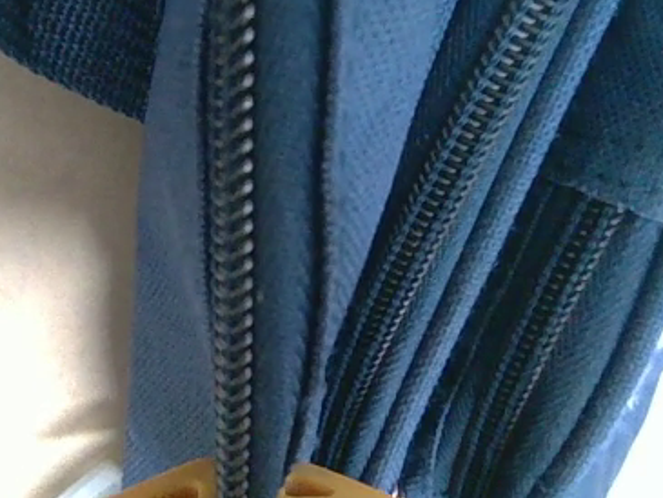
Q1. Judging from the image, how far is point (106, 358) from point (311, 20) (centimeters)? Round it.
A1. 10 cm.

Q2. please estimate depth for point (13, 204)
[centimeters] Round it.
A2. 11 cm.

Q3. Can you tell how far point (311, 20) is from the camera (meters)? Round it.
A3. 0.06 m.

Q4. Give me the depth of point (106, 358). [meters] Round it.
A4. 0.14 m.

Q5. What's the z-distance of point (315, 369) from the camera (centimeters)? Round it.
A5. 7 cm.

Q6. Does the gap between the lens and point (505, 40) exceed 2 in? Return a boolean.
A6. True

